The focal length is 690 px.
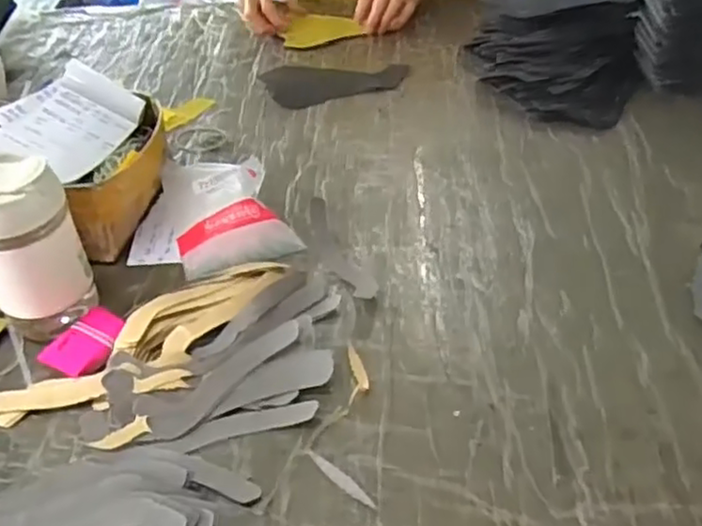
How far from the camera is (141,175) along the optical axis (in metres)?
0.695

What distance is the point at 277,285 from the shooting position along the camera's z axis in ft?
2.043

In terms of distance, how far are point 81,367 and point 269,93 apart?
49.9 cm

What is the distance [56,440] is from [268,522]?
0.181 meters

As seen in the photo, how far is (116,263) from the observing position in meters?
0.684

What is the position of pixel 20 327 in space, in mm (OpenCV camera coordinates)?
(-295, 57, 610)

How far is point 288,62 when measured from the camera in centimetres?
100.2

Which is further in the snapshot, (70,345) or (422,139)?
(422,139)

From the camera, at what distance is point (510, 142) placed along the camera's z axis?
32.18 inches

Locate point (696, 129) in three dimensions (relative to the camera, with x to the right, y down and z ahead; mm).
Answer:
(406, -158, 830)

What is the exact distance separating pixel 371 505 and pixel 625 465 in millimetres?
180

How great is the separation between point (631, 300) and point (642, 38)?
431 mm

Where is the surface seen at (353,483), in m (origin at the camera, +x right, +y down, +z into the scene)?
(0.002, 0.154, 0.486)

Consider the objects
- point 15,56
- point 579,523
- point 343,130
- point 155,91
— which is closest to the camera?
point 579,523

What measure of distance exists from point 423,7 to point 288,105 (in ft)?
1.084

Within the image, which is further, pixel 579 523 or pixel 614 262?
pixel 614 262

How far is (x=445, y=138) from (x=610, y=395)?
39.7 cm

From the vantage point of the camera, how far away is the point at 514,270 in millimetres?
653

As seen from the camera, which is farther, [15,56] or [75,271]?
[15,56]

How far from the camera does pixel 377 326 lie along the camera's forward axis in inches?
23.83

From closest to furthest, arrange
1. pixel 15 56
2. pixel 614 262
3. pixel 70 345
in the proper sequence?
pixel 70 345 → pixel 614 262 → pixel 15 56

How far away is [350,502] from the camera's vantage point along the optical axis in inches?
18.79

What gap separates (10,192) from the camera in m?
0.517
